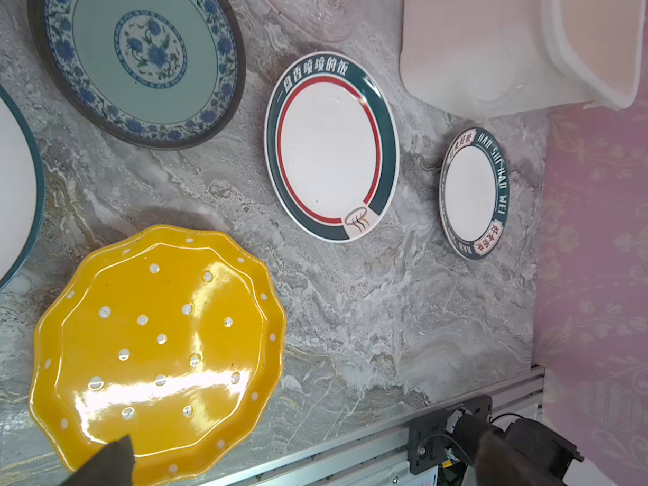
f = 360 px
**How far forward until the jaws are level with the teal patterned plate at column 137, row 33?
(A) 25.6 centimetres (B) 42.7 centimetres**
(A) 25.6 centimetres

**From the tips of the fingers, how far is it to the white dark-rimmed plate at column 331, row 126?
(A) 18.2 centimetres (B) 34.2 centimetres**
(B) 34.2 centimetres

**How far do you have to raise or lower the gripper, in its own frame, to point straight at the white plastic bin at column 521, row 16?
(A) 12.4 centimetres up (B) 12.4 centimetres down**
(A) 12.4 centimetres up

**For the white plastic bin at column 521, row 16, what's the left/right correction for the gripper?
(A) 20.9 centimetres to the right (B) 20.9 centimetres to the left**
(A) 20.9 centimetres to the right

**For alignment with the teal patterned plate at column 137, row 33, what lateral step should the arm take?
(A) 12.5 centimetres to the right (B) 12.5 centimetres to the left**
(B) 12.5 centimetres to the left

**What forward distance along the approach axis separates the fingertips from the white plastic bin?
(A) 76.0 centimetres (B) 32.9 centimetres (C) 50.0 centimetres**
(B) 32.9 centimetres

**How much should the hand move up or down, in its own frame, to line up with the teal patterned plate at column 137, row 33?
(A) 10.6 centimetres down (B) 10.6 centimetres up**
(B) 10.6 centimetres up

